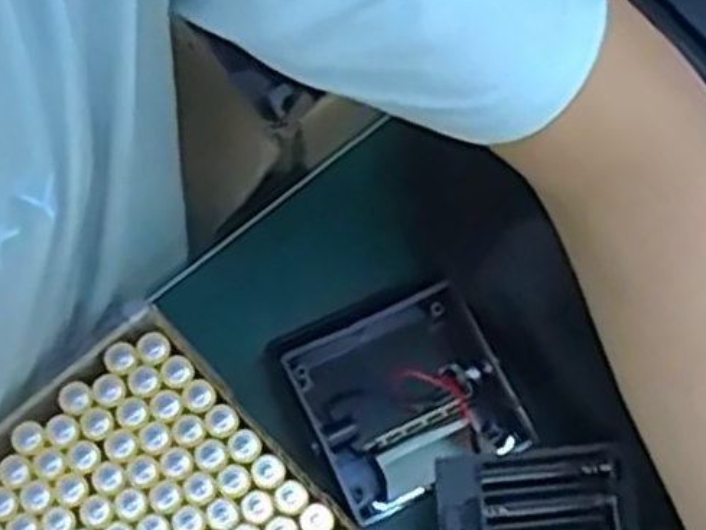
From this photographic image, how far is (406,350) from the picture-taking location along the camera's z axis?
48.3cm

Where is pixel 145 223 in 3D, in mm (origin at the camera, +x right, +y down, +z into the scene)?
(-86, -17, 420)

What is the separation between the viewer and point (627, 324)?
36.7cm

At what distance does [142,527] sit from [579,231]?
0.684 feet

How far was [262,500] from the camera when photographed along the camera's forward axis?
413 millimetres

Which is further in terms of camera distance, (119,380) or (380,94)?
(119,380)

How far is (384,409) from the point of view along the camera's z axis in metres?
0.466

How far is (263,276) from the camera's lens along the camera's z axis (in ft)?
1.722

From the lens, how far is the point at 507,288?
1.440ft

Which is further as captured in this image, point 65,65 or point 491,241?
point 491,241

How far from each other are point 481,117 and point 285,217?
0.202 m

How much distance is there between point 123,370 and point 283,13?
0.617 ft

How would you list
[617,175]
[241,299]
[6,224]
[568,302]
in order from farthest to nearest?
[241,299], [568,302], [617,175], [6,224]

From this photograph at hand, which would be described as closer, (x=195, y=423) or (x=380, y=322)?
(x=195, y=423)

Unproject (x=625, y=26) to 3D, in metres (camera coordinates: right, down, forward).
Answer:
(0.094, -0.082, 0.361)

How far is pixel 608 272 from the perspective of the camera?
1.209ft

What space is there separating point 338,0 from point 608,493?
0.237 meters

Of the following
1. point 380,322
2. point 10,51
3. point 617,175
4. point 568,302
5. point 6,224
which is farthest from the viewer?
point 380,322

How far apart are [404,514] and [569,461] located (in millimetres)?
81

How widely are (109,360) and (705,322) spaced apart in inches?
9.32

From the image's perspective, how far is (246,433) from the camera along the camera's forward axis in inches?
16.58

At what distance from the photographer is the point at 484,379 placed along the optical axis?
1.517 feet

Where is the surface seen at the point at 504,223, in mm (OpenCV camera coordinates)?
(63, -17, 431)
